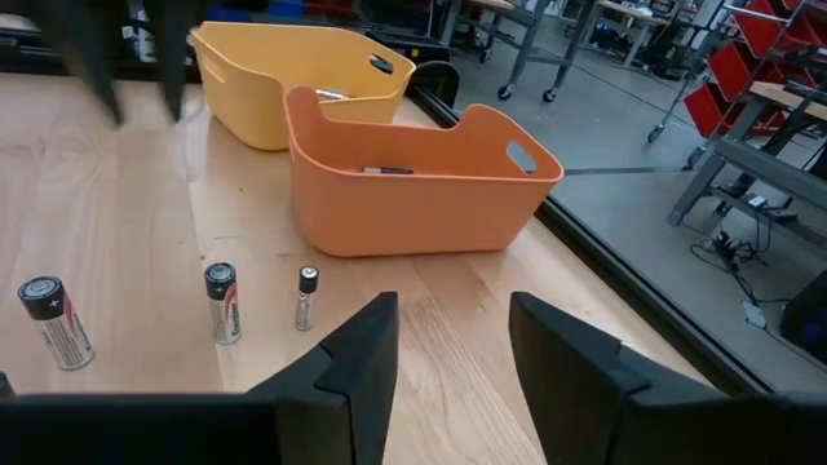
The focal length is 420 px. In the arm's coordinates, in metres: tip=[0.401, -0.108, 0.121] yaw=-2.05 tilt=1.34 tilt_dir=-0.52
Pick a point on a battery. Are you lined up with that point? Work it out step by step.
Battery: pixel (44, 297)
Spot straight below the gripper: below the picture
Offset right in the picture ~ -0.154 m
Offset up in the picture ~ 0.046 m
Picture right, in the arm's axes = (cos(yaw), sin(yaw)) = (cos(-2.05), sin(-2.05)) = (-0.461, -0.887)
Picture up, in the arm's axes = (-sin(yaw), cos(yaw)) = (0.887, -0.461)
Move = offset right * picture right + offset up * picture up = -0.154 * (-0.461, -0.887) + 0.046 * (0.887, -0.461) = (0.112, 0.115) m
Goal = tip + move = (0.401, -0.108) + (0.112, 0.115) = (0.513, 0.007) m
Distance to move = sqrt(0.112**2 + 0.115**2) = 0.161 m
Lined up (within 0.02 m)? 0.161 >= 0.02, so no
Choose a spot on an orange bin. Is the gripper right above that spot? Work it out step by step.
Orange bin: pixel (455, 207)
Spot straight below the gripper: below the picture
Offset right in the picture ~ 0.028 m
Offset up in the picture ~ 0.169 m
Picture right, in the arm's axes = (cos(yaw), sin(yaw)) = (cos(-2.05), sin(-2.05)) = (-0.461, -0.887)
Picture up, in the arm's axes = (-sin(yaw), cos(yaw)) = (0.887, -0.461)
Move = offset right * picture right + offset up * picture up = 0.028 * (-0.461, -0.887) + 0.169 * (0.887, -0.461) = (0.137, -0.103) m
Goal = tip + move = (0.401, -0.108) + (0.137, -0.103) = (0.538, -0.211) m
Distance to move = sqrt(0.137**2 + (-0.103)**2) = 0.171 m
Lined up (within 0.02 m)? 0.171 >= 0.02, so no
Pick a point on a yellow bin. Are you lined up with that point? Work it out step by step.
Yellow bin: pixel (260, 58)
Spot straight below the gripper: below the picture
Offset right in the picture ~ -0.175 m
Offset up in the picture ~ 0.405 m
Picture right, in the arm's axes = (cos(yaw), sin(yaw)) = (cos(-2.05), sin(-2.05)) = (-0.461, -0.887)
Picture up, in the arm's axes = (-sin(yaw), cos(yaw)) = (0.887, -0.461)
Move = offset right * picture right + offset up * picture up = -0.175 * (-0.461, -0.887) + 0.405 * (0.887, -0.461) = (0.440, -0.031) m
Goal = tip + move = (0.401, -0.108) + (0.440, -0.031) = (0.841, -0.139) m
Distance to move = sqrt(0.440**2 + (-0.031)**2) = 0.441 m
Lined up (within 0.02 m)? 0.441 >= 0.02, so no
